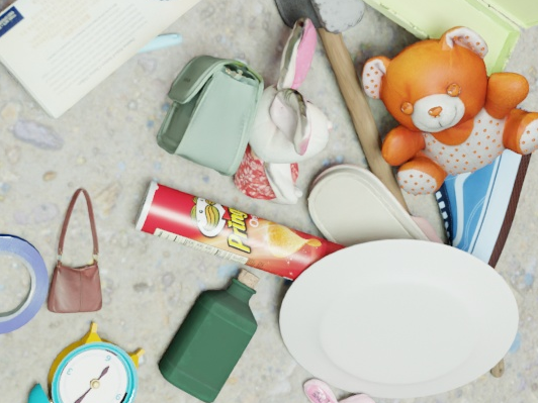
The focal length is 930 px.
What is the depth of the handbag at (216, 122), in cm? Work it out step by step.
Edge pixels: (231, 58), (202, 165)
Physical span across the view ≈ 10.6 cm
Apparent span = sqrt((231 - 202)^2 + (165 - 58)^2) = 111 px
Depth = focal length * physical span / apparent span = 930 * 10.6 / 111 = 88.8 cm
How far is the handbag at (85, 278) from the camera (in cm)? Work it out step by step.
Edge pixels: (76, 190), (75, 313)
Physical span across the view ≈ 12.1 cm
Apparent span = sqrt((76 - 75)^2 + (313 - 190)^2) = 123 px
Depth = focal length * physical span / apparent span = 930 * 12.1 / 123 = 91.5 cm
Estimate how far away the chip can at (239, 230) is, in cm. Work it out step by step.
Edge pixels: (149, 183), (341, 249)
Physical span across the view ≈ 20.3 cm
Apparent span = sqrt((341 - 149)^2 + (249 - 183)^2) = 203 px
Depth = focal length * physical span / apparent span = 930 * 20.3 / 203 = 93.0 cm
